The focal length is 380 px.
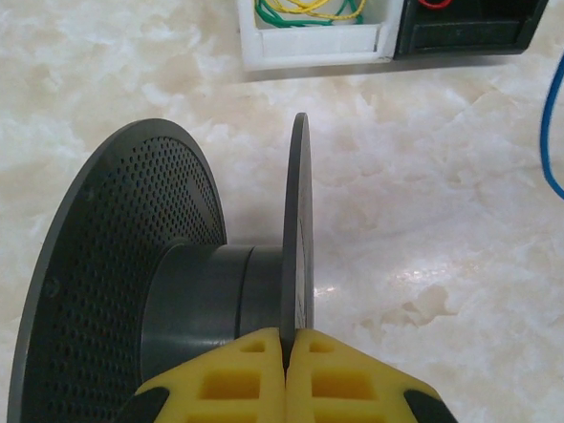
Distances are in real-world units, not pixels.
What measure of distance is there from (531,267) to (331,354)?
0.309 metres

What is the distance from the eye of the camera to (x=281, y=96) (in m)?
0.318

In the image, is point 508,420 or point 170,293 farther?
point 508,420

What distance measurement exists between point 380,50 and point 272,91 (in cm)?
9.3

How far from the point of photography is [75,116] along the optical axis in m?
0.298

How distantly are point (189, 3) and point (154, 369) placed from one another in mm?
305

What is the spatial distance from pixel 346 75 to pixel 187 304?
25.6 cm

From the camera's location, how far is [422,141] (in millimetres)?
324

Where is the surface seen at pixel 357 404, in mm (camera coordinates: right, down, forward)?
(12, 31, 61)

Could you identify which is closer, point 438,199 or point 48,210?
point 48,210

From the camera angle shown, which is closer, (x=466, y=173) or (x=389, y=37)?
(x=389, y=37)

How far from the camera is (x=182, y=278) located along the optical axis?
6.01 inches

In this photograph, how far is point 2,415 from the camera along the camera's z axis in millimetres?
257

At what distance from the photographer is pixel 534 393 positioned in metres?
0.294

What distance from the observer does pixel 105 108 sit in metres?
0.302

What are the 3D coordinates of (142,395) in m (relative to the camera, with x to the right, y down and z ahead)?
(-0.023, 0.031, 0.062)

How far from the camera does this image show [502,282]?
30.8 cm

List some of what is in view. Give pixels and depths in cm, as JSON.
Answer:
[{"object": "black bin", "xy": [471, 33], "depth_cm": 30.2}, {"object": "white bin", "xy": [314, 39], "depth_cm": 28.6}]
